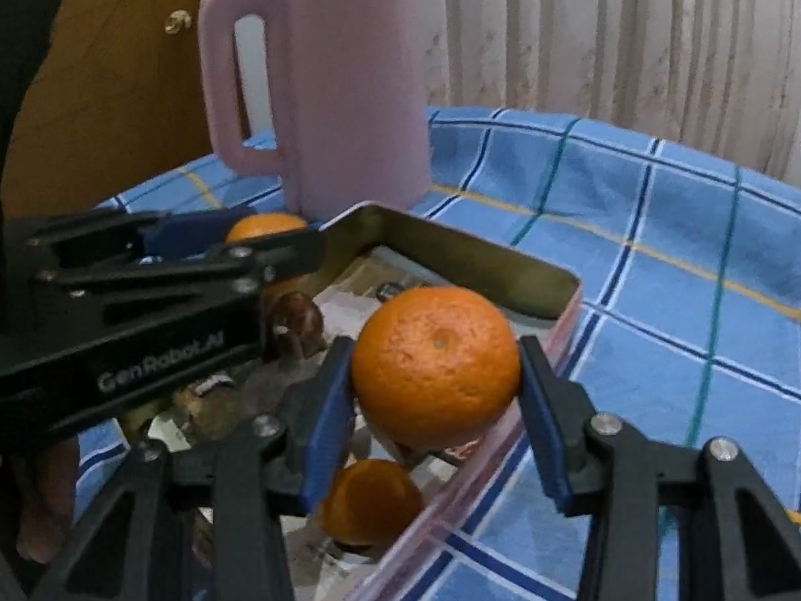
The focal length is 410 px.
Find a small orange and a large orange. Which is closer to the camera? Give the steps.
Small orange: pixel (375, 500), depth ≈ 11.7 cm
Large orange: pixel (435, 361), depth ≈ 9.7 cm
Compare the depths: 9.7 < 11.7
Closer to the camera: large orange
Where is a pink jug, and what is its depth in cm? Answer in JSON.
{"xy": [338, 16], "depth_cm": 24.8}
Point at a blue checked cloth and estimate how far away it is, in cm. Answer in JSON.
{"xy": [744, 310], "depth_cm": 21.9}
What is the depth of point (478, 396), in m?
0.095
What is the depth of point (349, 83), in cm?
27.8
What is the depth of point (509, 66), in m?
0.994
